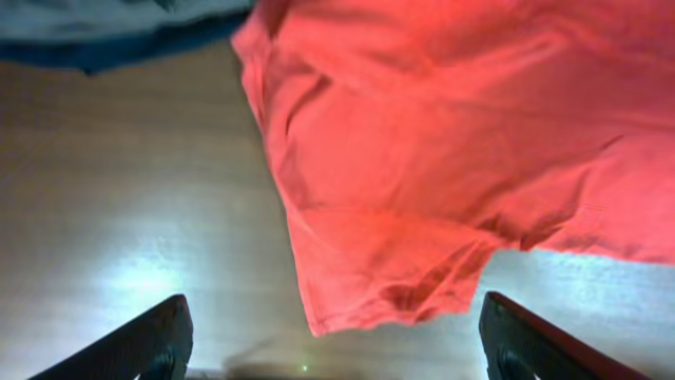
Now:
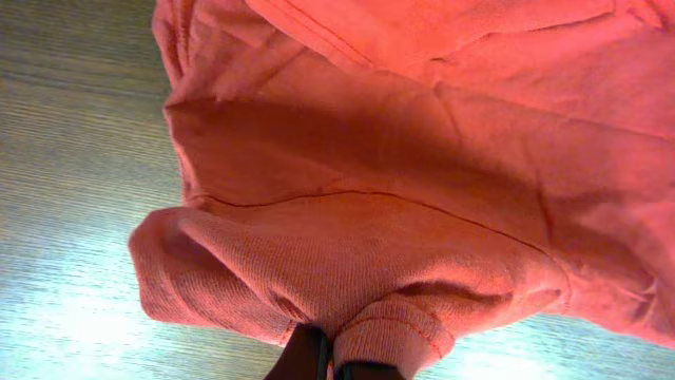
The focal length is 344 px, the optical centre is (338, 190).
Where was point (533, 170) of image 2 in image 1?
[502, 151]
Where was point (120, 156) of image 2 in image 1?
[223, 168]
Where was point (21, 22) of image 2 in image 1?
[151, 88]
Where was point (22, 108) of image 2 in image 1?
[156, 143]
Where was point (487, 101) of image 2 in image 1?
[468, 108]
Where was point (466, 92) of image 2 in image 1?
[453, 104]
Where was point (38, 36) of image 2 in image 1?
[162, 95]
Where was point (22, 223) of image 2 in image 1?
[162, 218]
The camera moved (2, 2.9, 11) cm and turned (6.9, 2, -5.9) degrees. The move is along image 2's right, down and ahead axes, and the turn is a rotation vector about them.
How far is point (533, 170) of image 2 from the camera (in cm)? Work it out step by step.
Match in image 1: (502, 151)
Lens distortion: small
Without the rotation = (502, 151) rotated by (-6.9, -2, 5.9) degrees = (488, 209)
Parallax in x = 488 - 533 = -45 px
Pixels from centre = 488 - 338 = 150 px
Depth = (focal length × move right - pixels from centre × move ahead) / parallax = (344 × 2 - 150 × 11) / (-45) = (688 - 1650) / (-45) = -962 / (-45) = 21.4 cm
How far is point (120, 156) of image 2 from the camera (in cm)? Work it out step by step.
Match in image 1: (223, 168)
Lens distortion: small
Without the rotation = (223, 168) rotated by (-6.9, -2, 5.9) degrees = (211, 197)
Parallax in x = 211 - 120 = 91 px
Pixels from centre = 211 - 338 = -127 px
Depth = (focal length × move right - pixels from centre × move ahead) / parallax = (344 × 2 - (-127) × 11) / 91 = (688 - (-1397)) / 91 = 2085 / 91 = 22.9 cm
